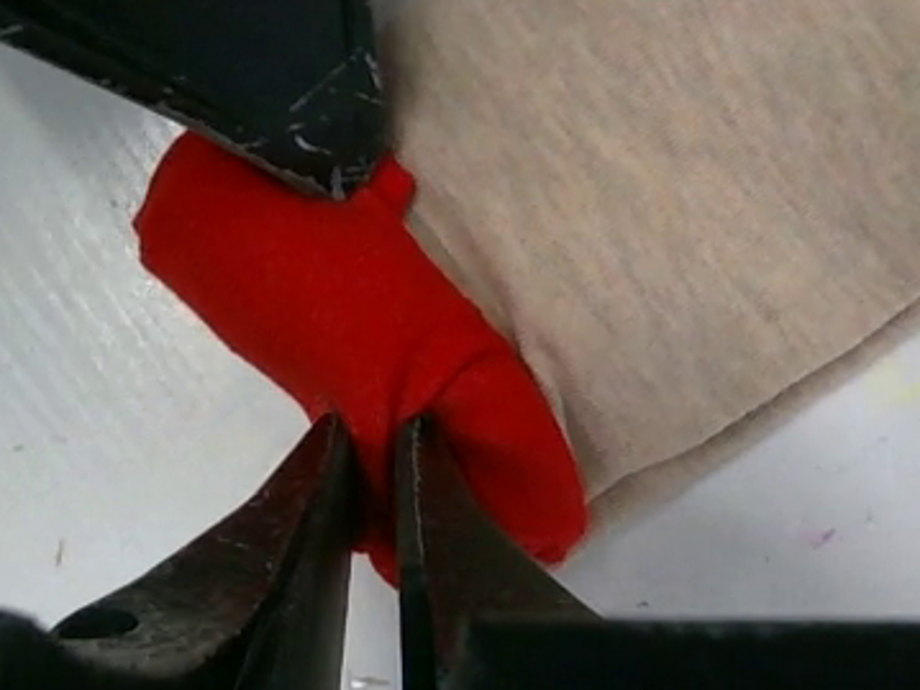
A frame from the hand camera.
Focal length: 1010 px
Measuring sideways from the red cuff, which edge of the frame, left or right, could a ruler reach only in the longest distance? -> right
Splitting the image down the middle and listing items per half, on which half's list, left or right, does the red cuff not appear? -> right
